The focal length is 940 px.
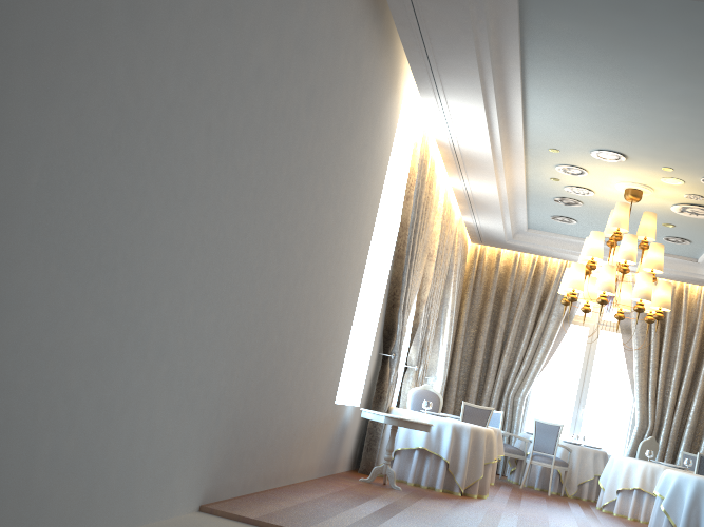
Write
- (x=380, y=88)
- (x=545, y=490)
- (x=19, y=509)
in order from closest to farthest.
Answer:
1. (x=19, y=509)
2. (x=380, y=88)
3. (x=545, y=490)

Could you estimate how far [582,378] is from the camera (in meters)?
17.0

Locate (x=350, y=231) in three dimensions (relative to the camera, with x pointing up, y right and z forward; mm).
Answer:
(303, -8, 8839)

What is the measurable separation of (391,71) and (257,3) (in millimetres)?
3842

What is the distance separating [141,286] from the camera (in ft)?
15.5

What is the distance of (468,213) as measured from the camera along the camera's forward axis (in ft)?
48.9

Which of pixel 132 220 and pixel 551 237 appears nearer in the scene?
pixel 132 220

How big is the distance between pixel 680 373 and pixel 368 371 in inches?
302

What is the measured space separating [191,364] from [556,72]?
508cm

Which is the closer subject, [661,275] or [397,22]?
[397,22]

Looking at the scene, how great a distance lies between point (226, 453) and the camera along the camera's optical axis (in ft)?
21.3

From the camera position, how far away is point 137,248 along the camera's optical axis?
4590mm

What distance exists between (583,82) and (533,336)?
8494 millimetres

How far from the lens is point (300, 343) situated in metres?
7.83

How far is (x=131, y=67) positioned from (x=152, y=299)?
49.2 inches

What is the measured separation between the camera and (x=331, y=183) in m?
7.85

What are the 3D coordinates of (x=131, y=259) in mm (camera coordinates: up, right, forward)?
(17, -1060, 4546)

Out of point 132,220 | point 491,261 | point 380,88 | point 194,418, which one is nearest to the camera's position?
point 132,220

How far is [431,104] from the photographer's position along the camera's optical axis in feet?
32.6

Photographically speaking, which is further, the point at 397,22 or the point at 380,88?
the point at 380,88

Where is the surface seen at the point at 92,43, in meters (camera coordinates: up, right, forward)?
(0.89, -1.05, 3.85)

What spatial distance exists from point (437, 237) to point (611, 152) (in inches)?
125

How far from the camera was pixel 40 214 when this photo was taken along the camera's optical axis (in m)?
3.72
